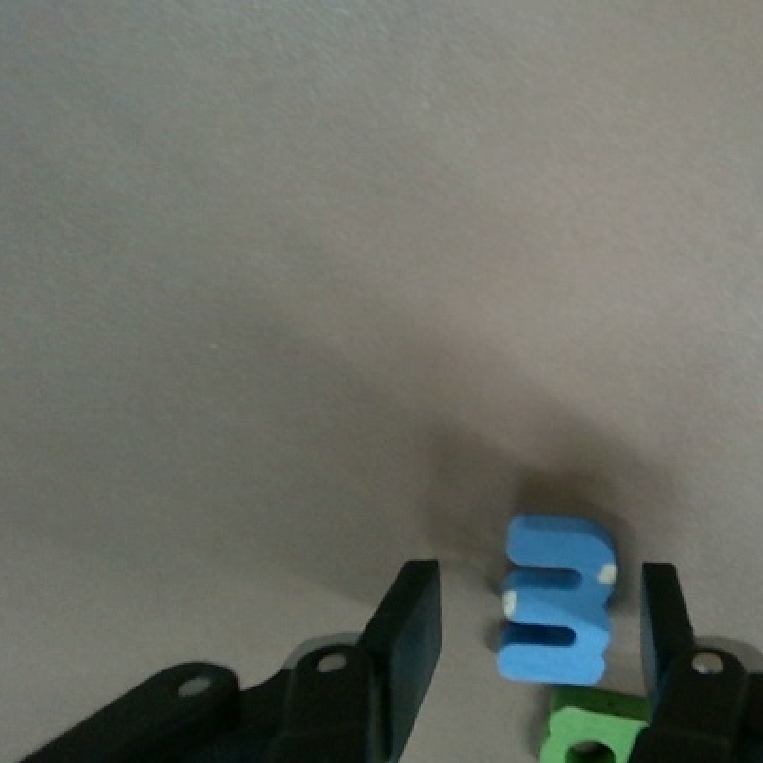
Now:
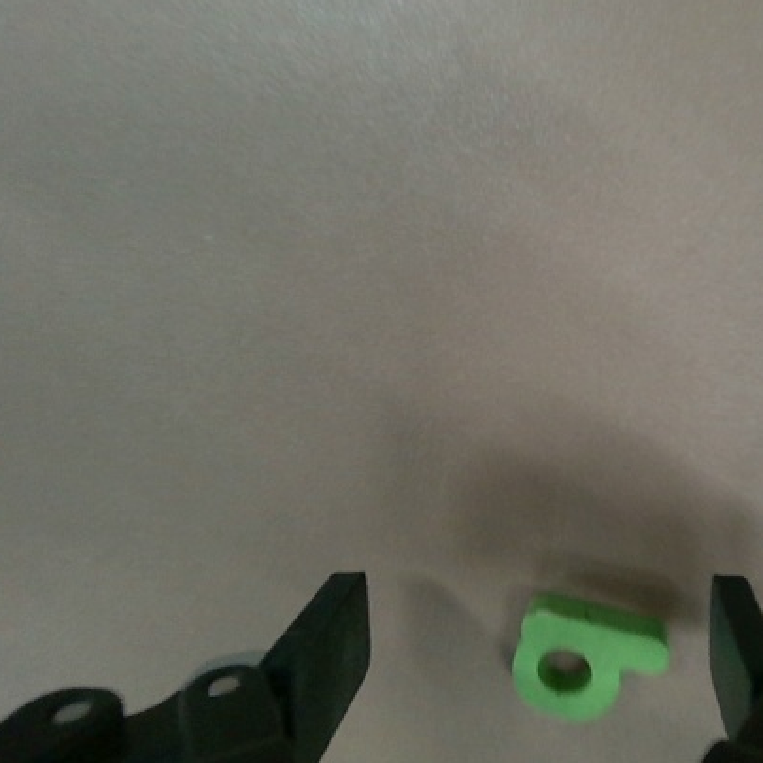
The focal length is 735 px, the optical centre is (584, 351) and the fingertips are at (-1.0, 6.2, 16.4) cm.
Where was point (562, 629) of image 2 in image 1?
[589, 723]
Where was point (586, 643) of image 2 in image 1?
[612, 734]
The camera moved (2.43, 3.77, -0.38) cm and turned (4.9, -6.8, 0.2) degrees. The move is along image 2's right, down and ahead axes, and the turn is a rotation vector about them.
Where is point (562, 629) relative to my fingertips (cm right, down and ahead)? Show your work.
Same point in image 1: (589, 723)
Lens distortion: small
Corrected for the turn = (589, 723) rotated by (-4.9, 6.8, -0.2) degrees = (681, 809)
Disparity in y = 809 - 629 = 180 px
Pixels from centre = 809 - 351 = 458 px
Depth = (focal length * move down - pixels from centre * move ahead) / disparity = (735 * 3.77 - 458 * (-0.38)) / 180 = (2770.95 - (-174.04)) / 180 = 2944.99 / 180 = 16.4 cm
Right of the camera = (x - centre x) * depth / focal length = (562 - 584) * 16.4 / 735 = -0.5 cm
Down from the camera = (y - centre y) * depth / focal length = (629 - 351) * 16.4 / 735 = 6.2 cm
Offset = (right, down, depth) - fingertips = (-0.5, 6.2, 16.4) - (-1.0, 6.2, 16.4) = (0.5, 0.0, 0.0) cm
Between the fingers? yes
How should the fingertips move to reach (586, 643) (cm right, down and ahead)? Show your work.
Same point in image 1: (612, 734)
Lens distortion: small
Corrected for the turn = (612, 734) rotated by (-4.9, 6.8, -0.2) degrees = (705, 823)
Disparity in y = 823 - 643 = 180 px
Pixels from centre = 823 - 351 = 472 px
Depth = (focal length * move down - pixels from centre * move ahead) / disparity = (735 * 3.77 - 472 * (-0.38)) / 180 = (2770.95 - (-179.36)) / 180 = 2950.31 / 180 = 16.4 cm
Right of the camera = (x - centre x) * depth / focal length = (586 - 584) * 16.4 / 735 = 0.0 cm
Down from the camera = (y - centre y) * depth / focal length = (643 - 351) * 16.4 / 735 = 6.5 cm
Offset = (right, down, depth) - fingertips = (0.0, 6.5, 16.4) - (-1.0, 6.2, 16.4) = (1.0, 0.3, 0.0) cm
Between the fingers? yes
